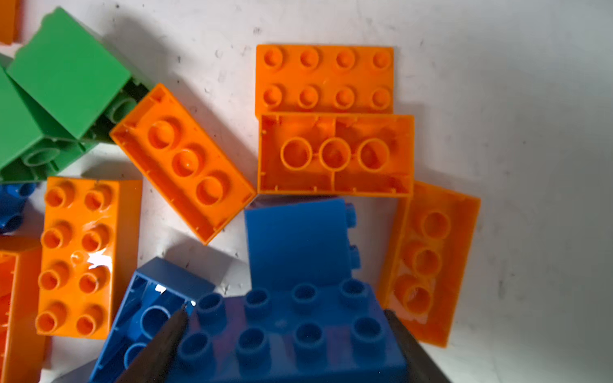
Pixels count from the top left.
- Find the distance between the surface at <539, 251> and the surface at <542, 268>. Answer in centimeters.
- 0.8cm
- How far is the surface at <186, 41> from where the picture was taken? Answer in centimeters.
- 12.6cm
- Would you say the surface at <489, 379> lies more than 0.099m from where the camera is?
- yep
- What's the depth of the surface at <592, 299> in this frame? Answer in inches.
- 5.9in
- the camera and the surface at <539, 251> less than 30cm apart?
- yep
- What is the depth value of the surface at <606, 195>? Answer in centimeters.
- 14.7cm
